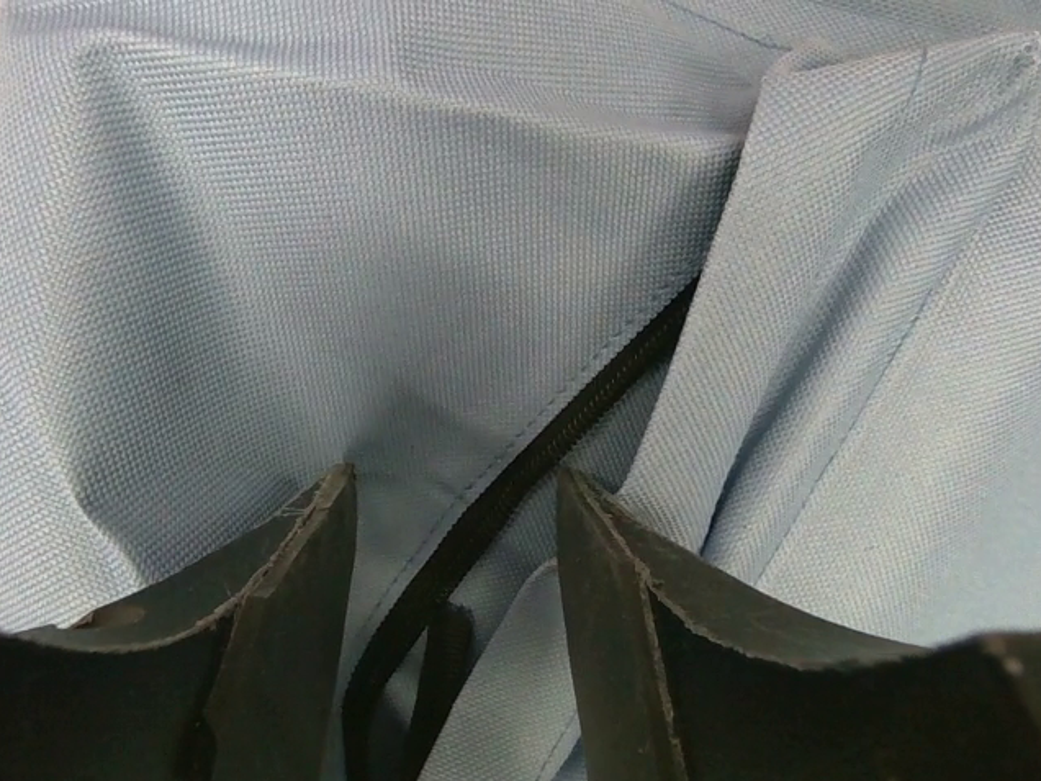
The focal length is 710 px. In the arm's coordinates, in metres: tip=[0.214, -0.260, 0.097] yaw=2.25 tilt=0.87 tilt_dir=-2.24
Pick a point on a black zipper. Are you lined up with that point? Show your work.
Black zipper: at (467, 541)
Spot straight below the gripper: (460, 479)
Error right in the image ≈ 0.003 m
Error up in the image ≈ -0.013 m
Image right, in the arm's axes = (cos(yaw), sin(yaw)) = (cos(2.25), sin(2.25)) = (-0.628, 0.778)
Image up, in the arm's axes = (-sin(yaw), cos(yaw)) = (-0.778, -0.628)
Move = error right · image right + error up · image up = 0.003 · (-0.628, 0.778) + (-0.013) · (-0.778, -0.628) = (0.008, 0.010) m
Target = tip + move = (0.214, -0.260) + (0.008, 0.010) = (0.222, -0.250) m
Distance to move = √(0.008² + 0.010²) = 0.013 m
Lined up (within 0.02 m)? 0.013 < 0.02, so yes
